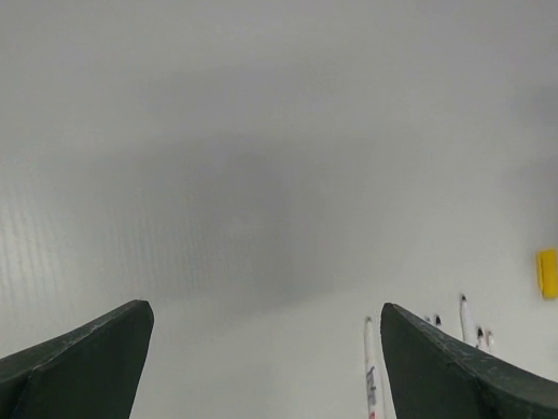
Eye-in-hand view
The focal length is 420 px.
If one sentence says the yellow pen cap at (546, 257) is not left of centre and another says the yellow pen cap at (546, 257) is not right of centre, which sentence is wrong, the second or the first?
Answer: the second
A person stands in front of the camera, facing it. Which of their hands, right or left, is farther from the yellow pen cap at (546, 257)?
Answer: right
